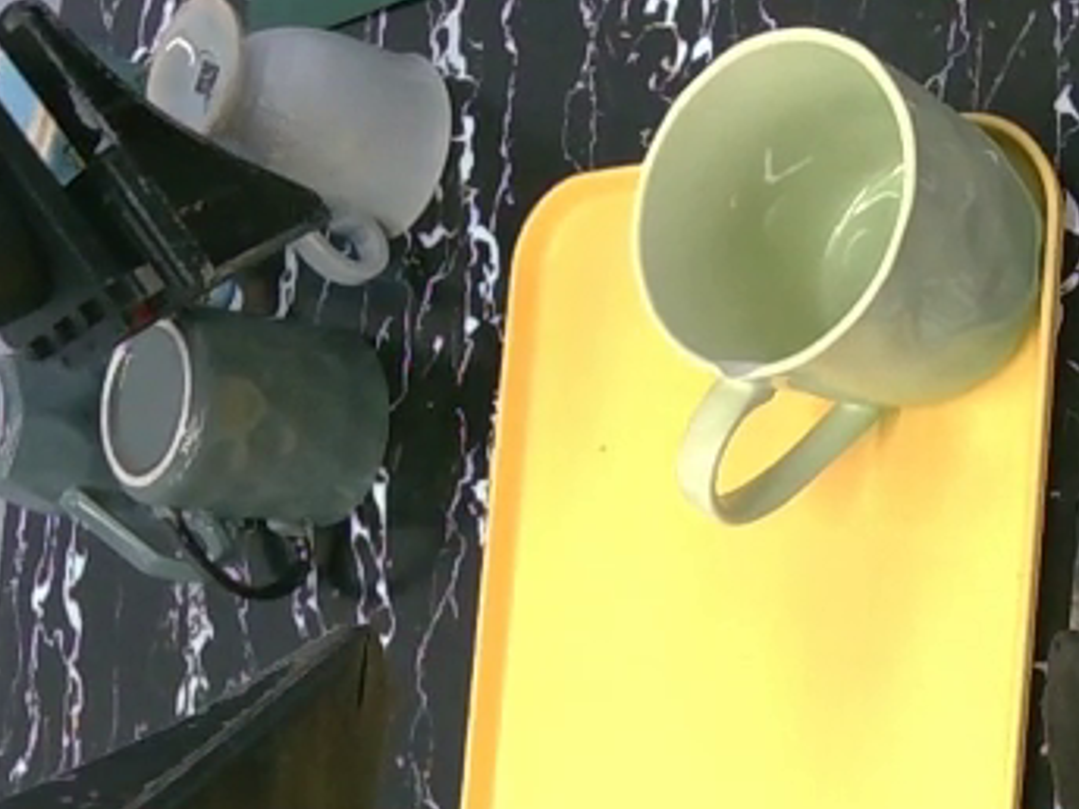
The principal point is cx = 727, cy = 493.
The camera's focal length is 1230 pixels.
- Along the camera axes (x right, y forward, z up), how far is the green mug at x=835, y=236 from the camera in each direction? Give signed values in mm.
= (34, 383, 80)
